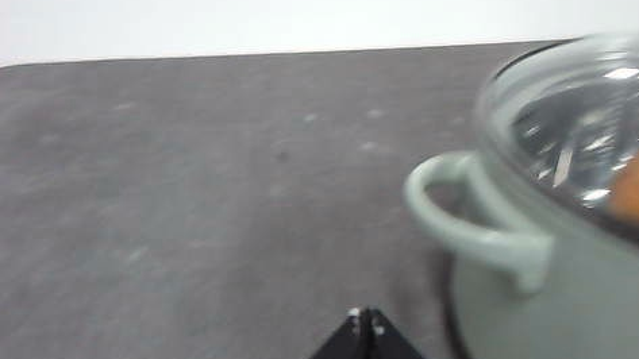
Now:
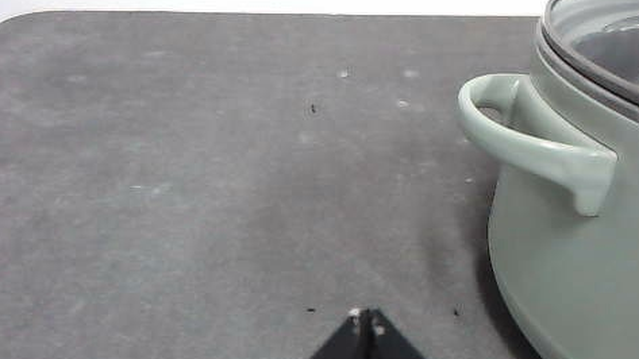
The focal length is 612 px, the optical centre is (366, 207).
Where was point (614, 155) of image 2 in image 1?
[549, 240]
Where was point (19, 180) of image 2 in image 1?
out of view
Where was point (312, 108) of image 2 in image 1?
[282, 157]
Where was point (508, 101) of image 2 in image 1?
[456, 179]
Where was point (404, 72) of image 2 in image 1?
[370, 112]
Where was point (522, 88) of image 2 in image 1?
[468, 171]
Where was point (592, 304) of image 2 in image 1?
out of view
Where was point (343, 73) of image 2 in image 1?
[311, 116]
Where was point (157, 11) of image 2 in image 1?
[124, 58]
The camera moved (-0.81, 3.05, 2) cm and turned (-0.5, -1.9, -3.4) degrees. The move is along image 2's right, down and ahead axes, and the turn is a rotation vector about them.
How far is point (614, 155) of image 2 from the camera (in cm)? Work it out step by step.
Match in image 1: (549, 240)
Lens distortion: small
With the camera's turn undone = (549, 240) rotated by (0.5, 1.9, 3.4) degrees = (569, 246)
Shift in y = 246 - 155 = 91 px
Pixels from centre = 246 - 207 = 39 px
Depth = (focal length * move down - pixels from centre * move ahead) / shift = (612 * 3.05 - 39 * 2) / 91 = (1866.6 - 78) / 91 = 1788.6 / 91 = 19.7 cm
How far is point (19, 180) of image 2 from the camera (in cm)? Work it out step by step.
Match in image 1: out of view, so can't triangulate
Depth by eye ~ 40.0 cm
